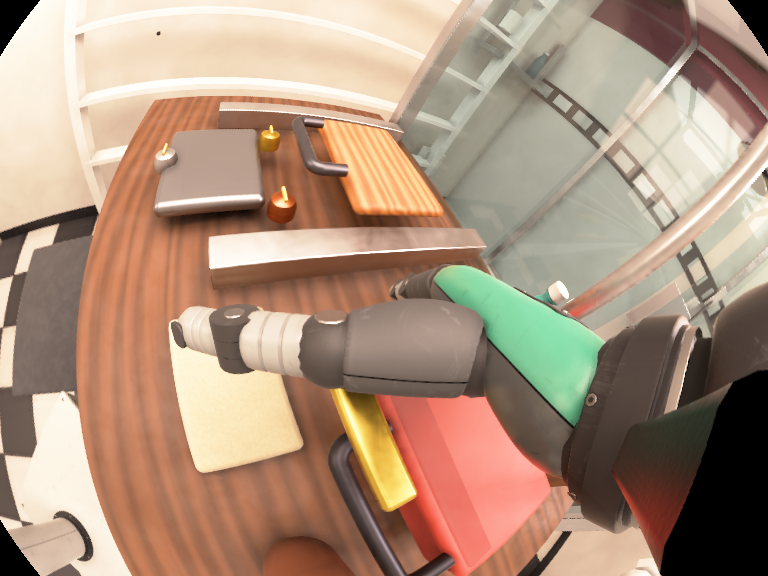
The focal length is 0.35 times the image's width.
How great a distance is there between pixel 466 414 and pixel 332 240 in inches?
8.56

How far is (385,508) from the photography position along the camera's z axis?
0.336 feet

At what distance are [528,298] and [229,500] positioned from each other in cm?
25.9

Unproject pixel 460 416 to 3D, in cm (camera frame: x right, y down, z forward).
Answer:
(5.8, 9.8, 18.5)

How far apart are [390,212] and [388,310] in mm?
243

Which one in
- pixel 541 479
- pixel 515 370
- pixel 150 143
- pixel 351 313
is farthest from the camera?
pixel 150 143

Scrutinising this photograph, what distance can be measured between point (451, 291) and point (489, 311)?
3.3 centimetres

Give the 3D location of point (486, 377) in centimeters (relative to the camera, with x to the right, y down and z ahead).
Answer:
(3.4, 3.0, 8.2)

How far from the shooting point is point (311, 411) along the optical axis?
225mm

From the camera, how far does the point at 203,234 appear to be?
10.39 inches

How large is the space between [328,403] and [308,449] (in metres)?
0.049

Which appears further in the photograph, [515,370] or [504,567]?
[504,567]

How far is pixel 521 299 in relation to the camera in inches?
3.61

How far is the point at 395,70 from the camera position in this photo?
3.247 feet

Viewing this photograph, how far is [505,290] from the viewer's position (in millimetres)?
101

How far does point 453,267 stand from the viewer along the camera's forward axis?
146 millimetres

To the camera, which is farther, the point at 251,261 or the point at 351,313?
the point at 251,261

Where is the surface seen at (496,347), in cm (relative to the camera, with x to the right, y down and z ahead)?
(3.7, 1.9, 8.2)

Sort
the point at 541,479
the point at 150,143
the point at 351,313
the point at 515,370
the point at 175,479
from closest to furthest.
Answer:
1. the point at 515,370
2. the point at 351,313
3. the point at 175,479
4. the point at 541,479
5. the point at 150,143

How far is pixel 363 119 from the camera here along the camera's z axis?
0.503 m

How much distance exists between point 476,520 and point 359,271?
0.953 ft

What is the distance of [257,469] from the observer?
0.578 ft

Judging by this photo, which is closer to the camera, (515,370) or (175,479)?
(515,370)
